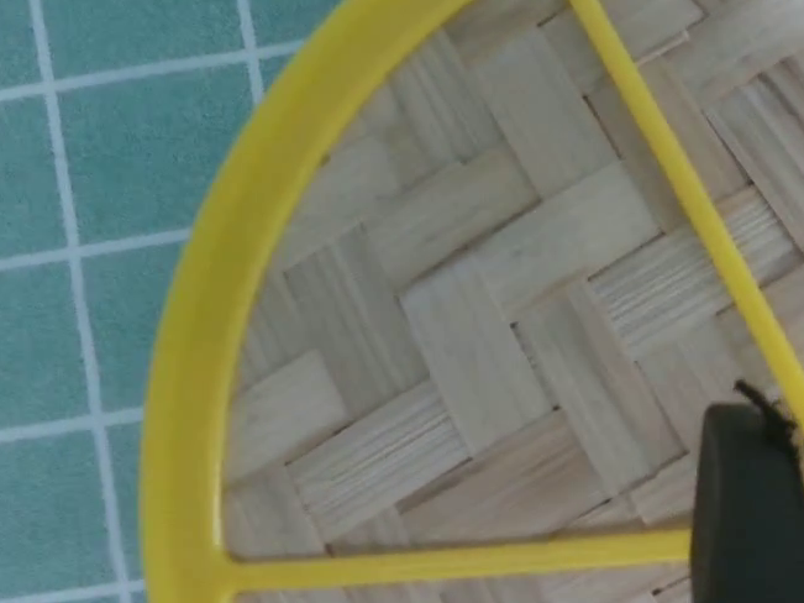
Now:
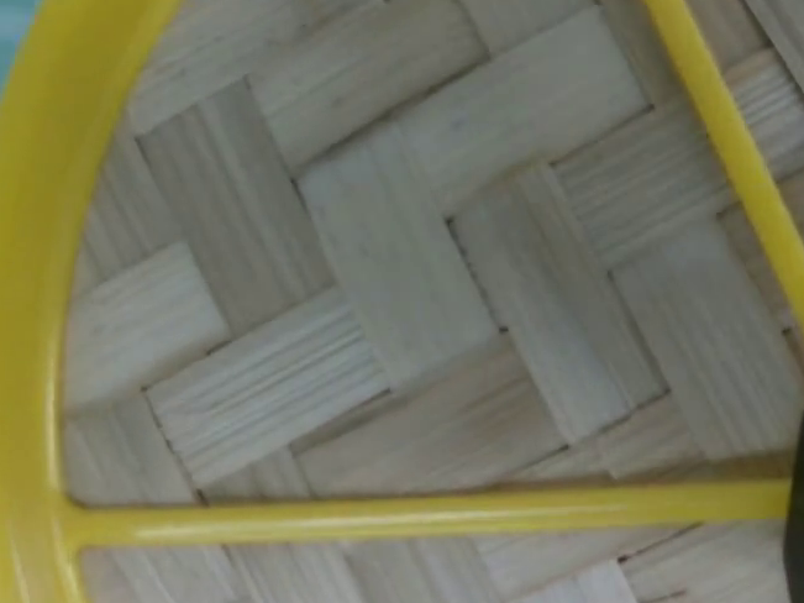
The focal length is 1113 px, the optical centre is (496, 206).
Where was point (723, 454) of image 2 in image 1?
out of view
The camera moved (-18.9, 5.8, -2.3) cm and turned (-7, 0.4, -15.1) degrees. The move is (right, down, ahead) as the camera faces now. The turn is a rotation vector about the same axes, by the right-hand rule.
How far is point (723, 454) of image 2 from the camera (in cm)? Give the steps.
Same point in image 1: out of view, so can't triangulate
Estimated depth ~ 13.6 cm
